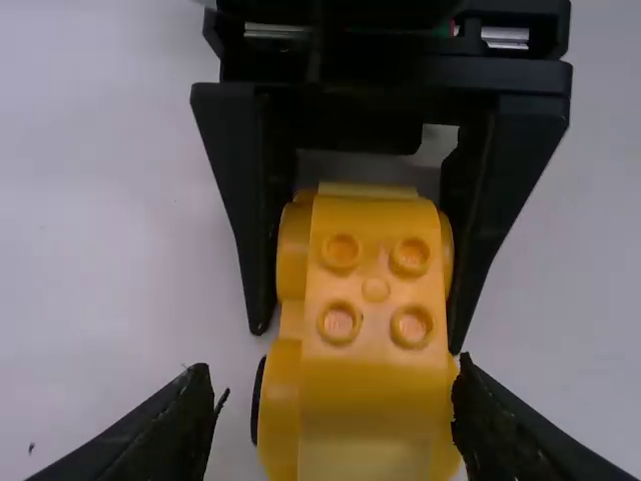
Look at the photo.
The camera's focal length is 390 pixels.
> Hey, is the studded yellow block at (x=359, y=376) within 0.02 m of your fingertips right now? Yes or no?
Yes
